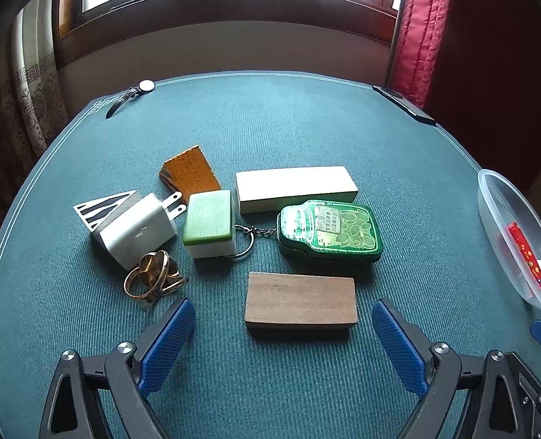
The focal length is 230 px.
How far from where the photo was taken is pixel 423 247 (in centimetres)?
15.7

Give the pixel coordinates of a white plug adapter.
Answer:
[138, 229]

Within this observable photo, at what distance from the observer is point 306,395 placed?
0.302 feet

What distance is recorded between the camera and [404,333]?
0.240 feet

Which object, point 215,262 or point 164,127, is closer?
point 215,262

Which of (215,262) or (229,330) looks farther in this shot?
(215,262)

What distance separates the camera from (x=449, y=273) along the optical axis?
0.468ft

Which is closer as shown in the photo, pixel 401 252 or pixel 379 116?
pixel 401 252

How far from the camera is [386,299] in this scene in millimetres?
101

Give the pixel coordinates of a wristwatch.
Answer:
(132, 93)

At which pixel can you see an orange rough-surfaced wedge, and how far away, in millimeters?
(192, 175), 161 millimeters

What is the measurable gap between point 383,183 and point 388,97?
34.8cm

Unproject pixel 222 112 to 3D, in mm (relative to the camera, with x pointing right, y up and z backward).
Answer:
(-61, 135, -264)

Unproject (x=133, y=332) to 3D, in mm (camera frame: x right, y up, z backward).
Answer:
(-81, -63, -104)

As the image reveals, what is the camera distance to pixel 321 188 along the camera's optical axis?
163 millimetres

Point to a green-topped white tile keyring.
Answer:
[209, 224]

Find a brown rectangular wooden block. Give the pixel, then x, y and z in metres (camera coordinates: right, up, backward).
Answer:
(301, 303), at (0.016, -0.043, -0.112)

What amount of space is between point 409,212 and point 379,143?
0.115 meters

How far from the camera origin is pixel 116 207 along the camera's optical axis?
0.122 m

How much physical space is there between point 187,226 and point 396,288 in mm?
140

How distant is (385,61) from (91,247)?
0.812 meters

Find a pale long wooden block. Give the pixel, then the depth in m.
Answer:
(295, 188), 0.161 m

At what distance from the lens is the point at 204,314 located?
0.383 feet
